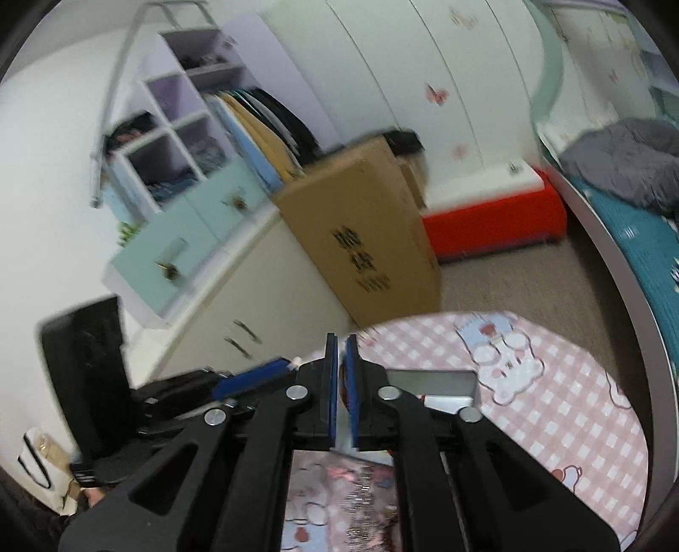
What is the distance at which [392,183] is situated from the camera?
91.1cm

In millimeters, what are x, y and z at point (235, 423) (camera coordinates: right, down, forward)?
(-32, 46, 68)

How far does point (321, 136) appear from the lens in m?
1.328

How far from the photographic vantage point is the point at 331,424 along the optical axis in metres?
0.068

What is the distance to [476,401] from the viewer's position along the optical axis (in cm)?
18.1

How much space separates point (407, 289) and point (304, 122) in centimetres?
105.7

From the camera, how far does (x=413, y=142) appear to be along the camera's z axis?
112.4cm

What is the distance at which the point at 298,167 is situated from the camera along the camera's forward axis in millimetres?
1185

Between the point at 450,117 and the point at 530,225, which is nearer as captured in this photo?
the point at 530,225

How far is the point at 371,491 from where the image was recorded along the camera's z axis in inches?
7.84

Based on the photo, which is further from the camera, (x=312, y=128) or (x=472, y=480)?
(x=312, y=128)

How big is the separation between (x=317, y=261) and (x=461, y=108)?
1.097 meters

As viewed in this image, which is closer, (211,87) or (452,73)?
(452,73)

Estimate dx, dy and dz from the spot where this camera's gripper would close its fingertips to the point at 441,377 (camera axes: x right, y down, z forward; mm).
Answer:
(89, 52, 77)

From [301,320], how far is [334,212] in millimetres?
449

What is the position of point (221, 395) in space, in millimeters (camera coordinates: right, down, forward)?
(-75, 76, 142)

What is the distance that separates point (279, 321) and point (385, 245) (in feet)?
1.616

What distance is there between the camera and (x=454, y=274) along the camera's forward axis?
1.325 m

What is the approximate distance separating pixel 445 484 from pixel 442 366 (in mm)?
261

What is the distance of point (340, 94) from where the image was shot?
1192 mm

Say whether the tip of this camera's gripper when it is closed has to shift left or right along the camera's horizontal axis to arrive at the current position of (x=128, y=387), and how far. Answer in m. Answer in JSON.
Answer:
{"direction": "left", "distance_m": 0.147}

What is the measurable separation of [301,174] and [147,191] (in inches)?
26.83

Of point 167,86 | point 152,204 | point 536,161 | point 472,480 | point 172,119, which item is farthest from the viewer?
point 536,161

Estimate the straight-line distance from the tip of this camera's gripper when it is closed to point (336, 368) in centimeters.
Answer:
3.5

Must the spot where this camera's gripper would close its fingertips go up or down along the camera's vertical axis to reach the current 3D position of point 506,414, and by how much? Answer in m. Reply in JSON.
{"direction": "down", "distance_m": 0.098}

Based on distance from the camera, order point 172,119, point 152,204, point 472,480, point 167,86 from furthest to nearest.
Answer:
point 172,119 > point 167,86 > point 152,204 > point 472,480

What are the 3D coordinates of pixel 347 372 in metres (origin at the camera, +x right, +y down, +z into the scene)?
(0.003, 0.036, 0.094)
